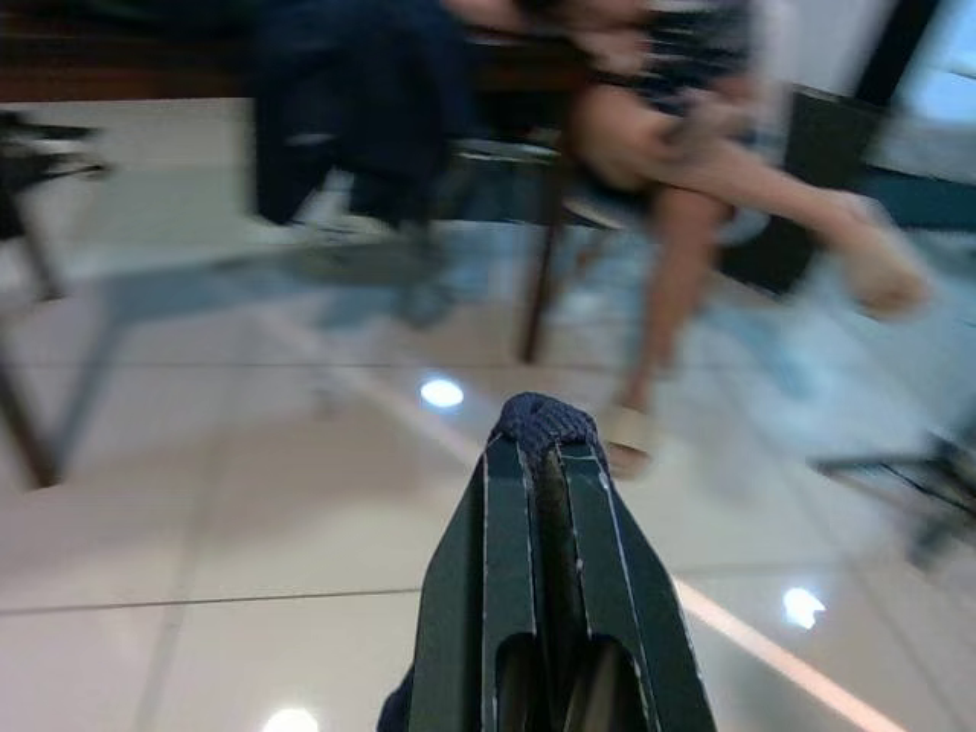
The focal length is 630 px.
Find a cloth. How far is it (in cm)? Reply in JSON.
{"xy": [360, 83], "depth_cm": 86.4}
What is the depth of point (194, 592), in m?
0.955
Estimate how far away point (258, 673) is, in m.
0.876
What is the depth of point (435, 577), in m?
0.073
